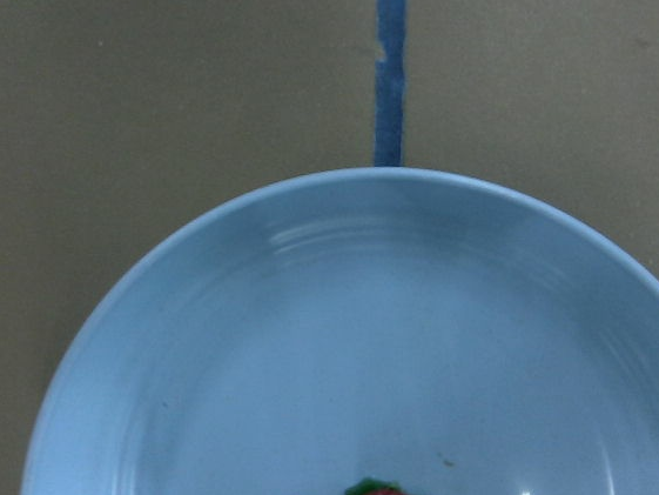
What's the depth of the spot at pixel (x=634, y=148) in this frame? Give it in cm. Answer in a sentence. The camera's distance to the spot at pixel (x=634, y=148) comes out to 16.6 cm.
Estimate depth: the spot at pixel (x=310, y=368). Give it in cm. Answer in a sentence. The estimated depth of the spot at pixel (x=310, y=368) from the camera is 16.7 cm.
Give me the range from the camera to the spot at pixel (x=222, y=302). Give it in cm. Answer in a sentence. The estimated depth of the spot at pixel (x=222, y=302) from the camera is 16.4 cm.
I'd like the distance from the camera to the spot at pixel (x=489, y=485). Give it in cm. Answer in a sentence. The distance from the camera to the spot at pixel (x=489, y=485) is 16.1 cm.
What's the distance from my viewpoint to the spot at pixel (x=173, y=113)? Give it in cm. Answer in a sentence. Relative to the camera, the spot at pixel (x=173, y=113) sits at a depth of 17.9 cm.
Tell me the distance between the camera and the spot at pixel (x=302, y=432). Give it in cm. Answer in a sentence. Along the camera's viewing axis, the spot at pixel (x=302, y=432) is 16.7 cm out.
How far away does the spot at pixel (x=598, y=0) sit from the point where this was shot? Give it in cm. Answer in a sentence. The spot at pixel (x=598, y=0) has a depth from the camera of 16.9 cm.
